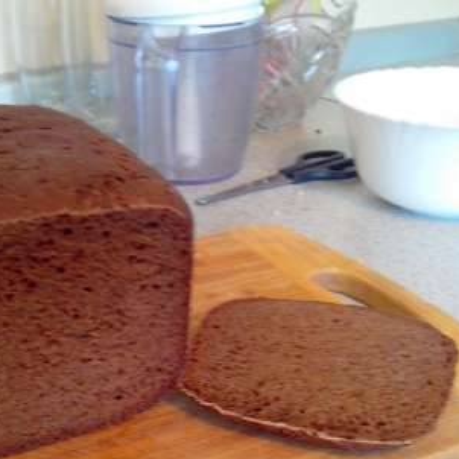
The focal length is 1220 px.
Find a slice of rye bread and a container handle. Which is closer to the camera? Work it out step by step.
Slice of rye bread: at (322, 371), depth ≈ 57.6 cm
Container handle: at (157, 102), depth ≈ 76.2 cm
Depths: 57.6 < 76.2
Closer to the camera: slice of rye bread
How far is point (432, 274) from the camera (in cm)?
67.1
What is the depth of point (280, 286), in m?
0.658
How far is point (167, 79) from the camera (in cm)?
74.7
